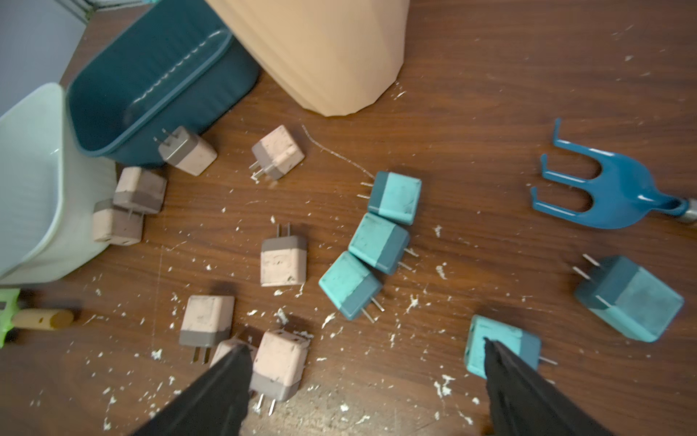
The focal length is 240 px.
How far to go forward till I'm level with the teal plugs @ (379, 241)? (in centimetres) 13.2cm
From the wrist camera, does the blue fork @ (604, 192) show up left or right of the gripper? Right
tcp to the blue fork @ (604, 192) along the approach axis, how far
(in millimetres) 142mm
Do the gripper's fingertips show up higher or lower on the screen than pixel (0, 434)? Higher
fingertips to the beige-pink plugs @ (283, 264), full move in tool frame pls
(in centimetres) Left 7.5cm / down 5.8cm / forward 13.5cm
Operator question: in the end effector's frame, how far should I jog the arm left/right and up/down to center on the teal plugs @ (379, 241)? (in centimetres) Right 2.0cm / down 3.0cm
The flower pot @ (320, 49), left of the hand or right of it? Left
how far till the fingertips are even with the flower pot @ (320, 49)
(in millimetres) 182mm
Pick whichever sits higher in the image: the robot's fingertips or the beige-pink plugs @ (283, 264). The beige-pink plugs @ (283, 264)
